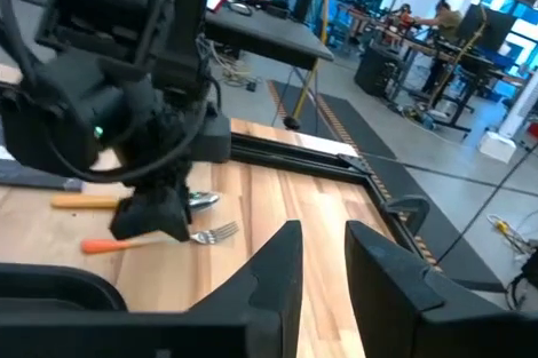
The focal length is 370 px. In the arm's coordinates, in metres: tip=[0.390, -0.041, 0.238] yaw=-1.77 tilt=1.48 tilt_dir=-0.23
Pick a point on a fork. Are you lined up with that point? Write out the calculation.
Fork: at (210, 235)
Where the gripper would land, going straight down: below the picture
Gap right in the picture ≈ -0.041 m
Gap up in the picture ≈ 0.300 m
Picture right, in the arm's axes = (cos(yaw), sin(yaw)) = (cos(-1.77), sin(-1.77)) = (-0.198, -0.980)
Picture up, in the arm's axes = (-sin(yaw), cos(yaw)) = (0.980, -0.198)
Move = gap right * picture right + gap up * picture up = -0.041 * (-0.198, -0.980) + 0.300 * (0.980, -0.198) = (0.302, -0.019) m
Goal = tip + move = (0.390, -0.041) + (0.302, -0.019) = (0.692, -0.060) m
Length of the move = sqrt(0.302^2 + (-0.019)^2) = 0.303 m
Lined up (within 0.02 m)? 0.303 >= 0.02, so no
